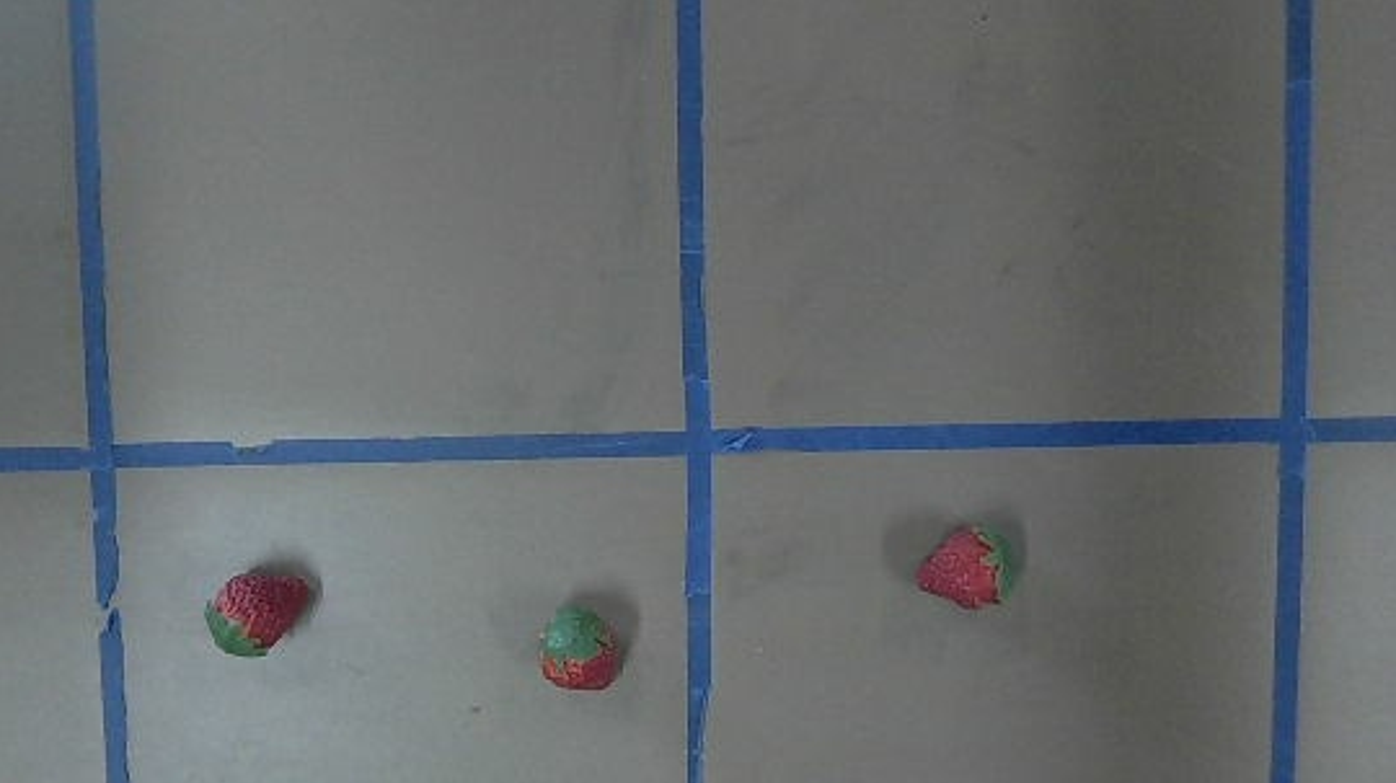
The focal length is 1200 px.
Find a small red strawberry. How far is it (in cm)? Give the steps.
Pixel: (968, 569)
Endpoints: (938, 551), (1012, 588)
Span in pixels = √((1012 - 938)² + (588 - 551)²) = 83 px
True span ≈ 3.0 cm
Distance from the camera = focal length · true span / span in pixels = 1200 · 3.0 / 83 = 43.4 cm
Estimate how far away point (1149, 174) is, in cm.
46.9
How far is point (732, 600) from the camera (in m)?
0.489
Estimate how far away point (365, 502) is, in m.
0.489
